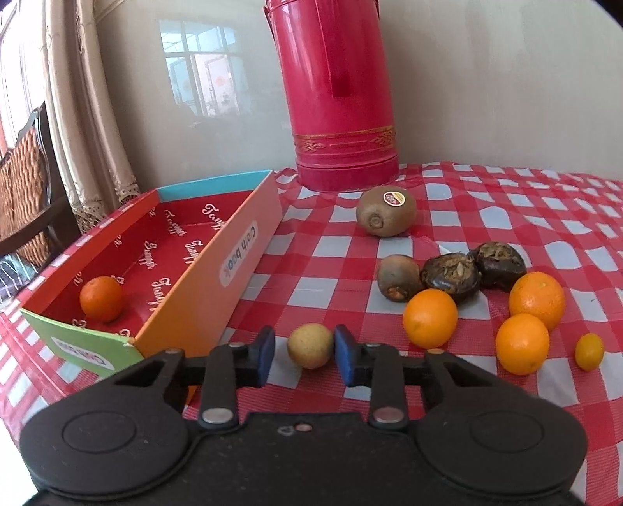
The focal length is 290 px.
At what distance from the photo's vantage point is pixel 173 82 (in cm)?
47.6

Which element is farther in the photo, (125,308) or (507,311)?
(125,308)

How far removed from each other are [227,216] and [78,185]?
49.2 cm

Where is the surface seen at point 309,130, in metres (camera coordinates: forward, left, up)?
(0.338, -0.007, 0.169)

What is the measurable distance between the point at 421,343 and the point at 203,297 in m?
0.126

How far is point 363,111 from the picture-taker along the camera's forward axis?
1.008 ft

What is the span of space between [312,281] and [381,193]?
0.098 meters

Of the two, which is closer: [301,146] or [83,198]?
[301,146]

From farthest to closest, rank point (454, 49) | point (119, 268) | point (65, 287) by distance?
point (454, 49) > point (119, 268) > point (65, 287)

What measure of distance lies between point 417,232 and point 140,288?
0.266 m

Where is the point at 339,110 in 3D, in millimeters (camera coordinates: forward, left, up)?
(306, -41, 181)

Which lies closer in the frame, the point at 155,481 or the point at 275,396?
the point at 155,481

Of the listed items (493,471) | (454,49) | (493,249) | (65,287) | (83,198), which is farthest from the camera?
(83,198)

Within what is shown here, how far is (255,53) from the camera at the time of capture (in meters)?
0.412

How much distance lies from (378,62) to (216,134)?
36.0cm

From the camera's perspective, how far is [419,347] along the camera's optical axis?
15.1 centimetres

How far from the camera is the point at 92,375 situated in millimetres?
161

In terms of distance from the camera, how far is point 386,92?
31.6 centimetres

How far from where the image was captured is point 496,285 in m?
0.163

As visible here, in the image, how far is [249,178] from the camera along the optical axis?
302mm

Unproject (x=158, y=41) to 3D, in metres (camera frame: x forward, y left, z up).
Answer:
(0.425, 0.316, 0.481)

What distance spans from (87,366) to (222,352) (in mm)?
155

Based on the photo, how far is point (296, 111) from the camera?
33.6 cm
